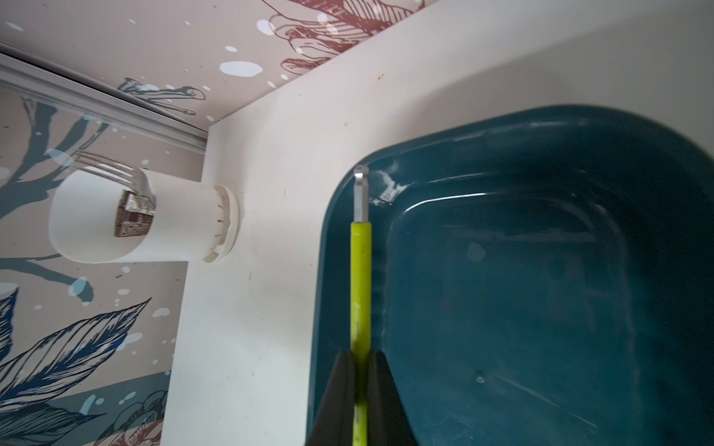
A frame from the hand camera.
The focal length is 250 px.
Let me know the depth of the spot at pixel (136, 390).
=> Looking through the camera, the spot at pixel (136, 390) is about 47.3 cm away.
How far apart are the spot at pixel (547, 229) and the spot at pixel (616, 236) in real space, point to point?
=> Straight-line distance, the spot at pixel (547, 229) to the spot at pixel (616, 236): 2.7 cm.
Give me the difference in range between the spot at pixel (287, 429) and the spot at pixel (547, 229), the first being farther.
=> The distance from the camera to the spot at pixel (287, 429) exceeds that to the spot at pixel (547, 229) by 11.0 cm.
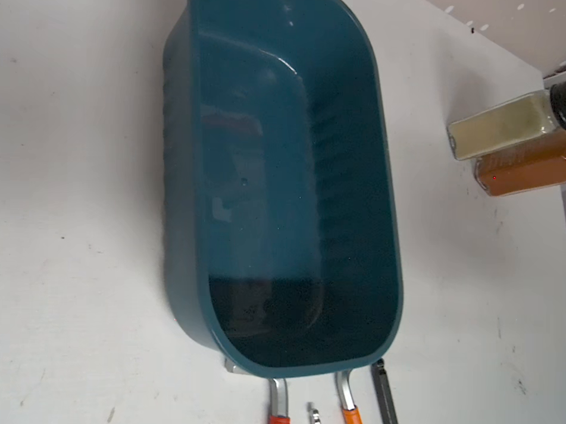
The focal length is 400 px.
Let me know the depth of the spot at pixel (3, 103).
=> Looking through the camera, the spot at pixel (3, 103) is about 20.2 cm away.
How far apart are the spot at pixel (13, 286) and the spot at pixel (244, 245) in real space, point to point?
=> Straight-line distance, the spot at pixel (13, 286) to the spot at pixel (244, 245): 16.2 cm.
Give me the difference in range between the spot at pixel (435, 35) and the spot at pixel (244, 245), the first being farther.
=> The distance from the camera to the spot at pixel (435, 35) exceeds that to the spot at pixel (244, 245) by 26.4 cm.
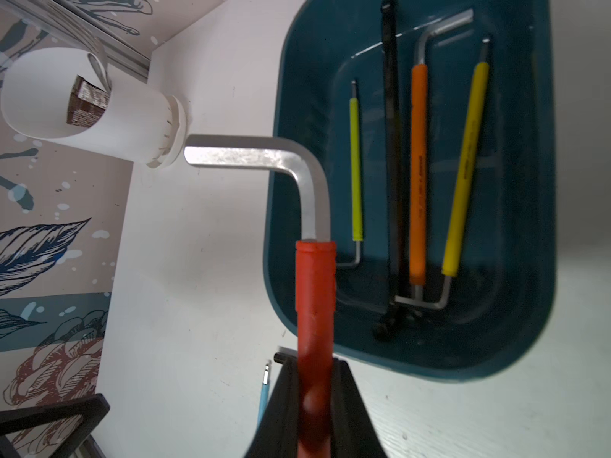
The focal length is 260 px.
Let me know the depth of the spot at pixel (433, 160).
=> Looking through the camera, the spot at pixel (433, 160) is about 19.2 cm away.
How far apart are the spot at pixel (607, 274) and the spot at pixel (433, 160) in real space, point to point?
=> Straight-line distance, the spot at pixel (607, 274) to the spot at pixel (433, 160): 11.3 cm.
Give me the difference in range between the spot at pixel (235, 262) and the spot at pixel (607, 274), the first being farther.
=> The distance from the camera to the spot at pixel (235, 262) exceeds that to the spot at pixel (607, 274) by 17.2 cm.
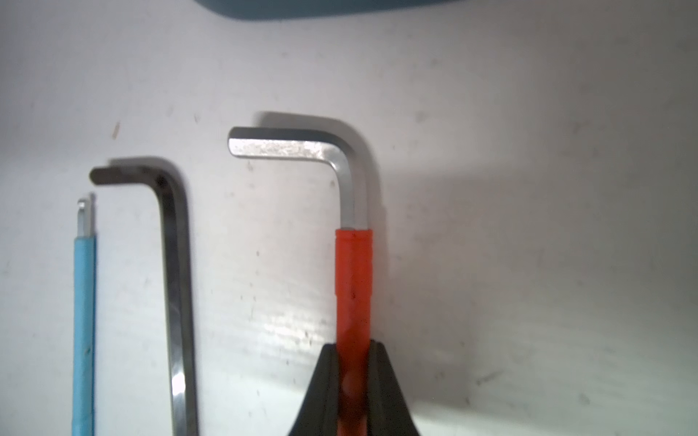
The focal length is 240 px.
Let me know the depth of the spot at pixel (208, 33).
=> Looking through the camera, the spot at pixel (208, 33) is about 10.0 cm away.
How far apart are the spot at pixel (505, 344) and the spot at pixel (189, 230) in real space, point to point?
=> Straight-line distance, the spot at pixel (505, 344) to the spot at pixel (189, 230): 13.5 cm.
